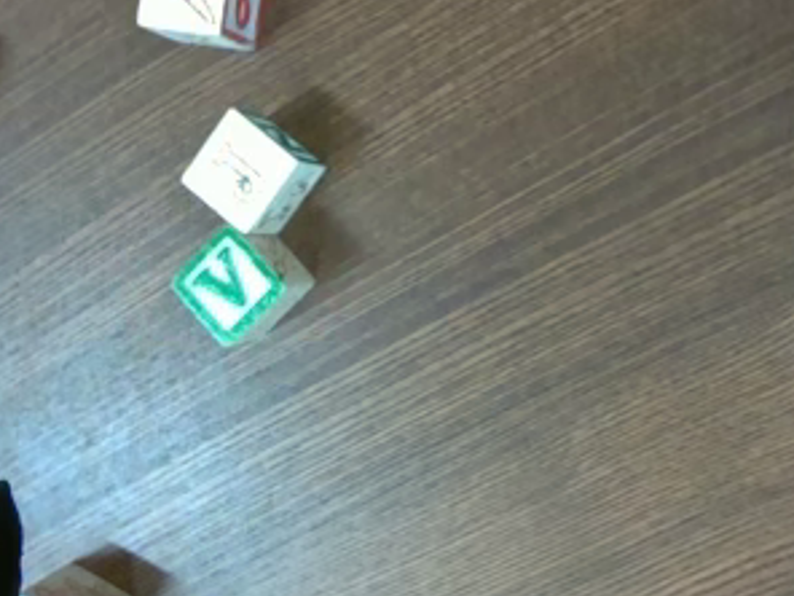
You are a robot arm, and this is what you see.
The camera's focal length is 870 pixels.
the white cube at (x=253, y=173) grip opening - 4 cm
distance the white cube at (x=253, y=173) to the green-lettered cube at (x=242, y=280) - 3 cm
